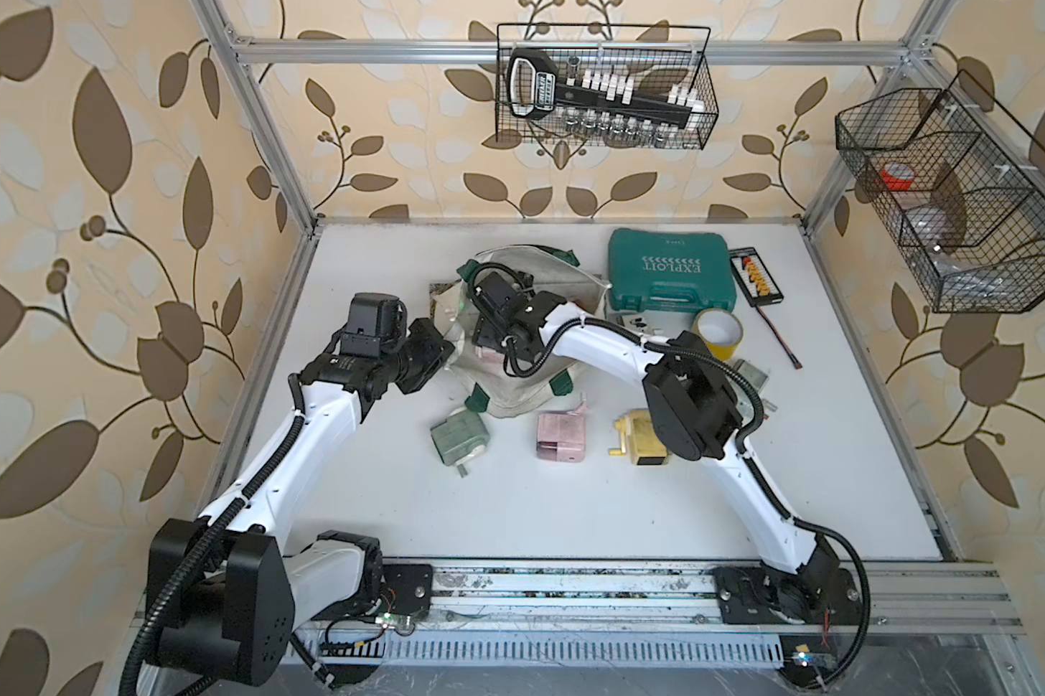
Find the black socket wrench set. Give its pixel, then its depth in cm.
(580, 102), 86.9 cm
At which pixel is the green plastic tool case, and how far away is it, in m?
(655, 271), 1.067 m
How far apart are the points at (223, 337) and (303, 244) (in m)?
0.354
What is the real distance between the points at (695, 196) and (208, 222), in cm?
97.7
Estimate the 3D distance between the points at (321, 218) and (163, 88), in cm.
49.6
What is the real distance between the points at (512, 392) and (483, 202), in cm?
48.4
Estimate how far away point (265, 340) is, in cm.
108.1
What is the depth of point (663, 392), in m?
0.577
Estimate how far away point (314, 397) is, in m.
0.557
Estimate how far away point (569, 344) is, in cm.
68.3
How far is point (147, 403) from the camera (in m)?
0.762
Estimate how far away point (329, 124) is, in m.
1.065
